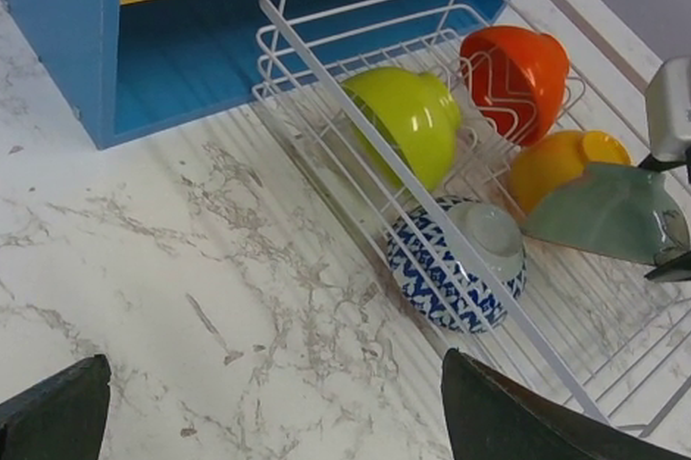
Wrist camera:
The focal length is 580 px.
If the orange bowl near 515,66 were slid sideways to the farther side edge of the photo, which edge would it reach, left or right?
A. right
B. left
=> B. left
Suppose the left side of the image were blacked out. Would the orange bowl near 515,66 be hidden?
A. no
B. yes
=> A. no
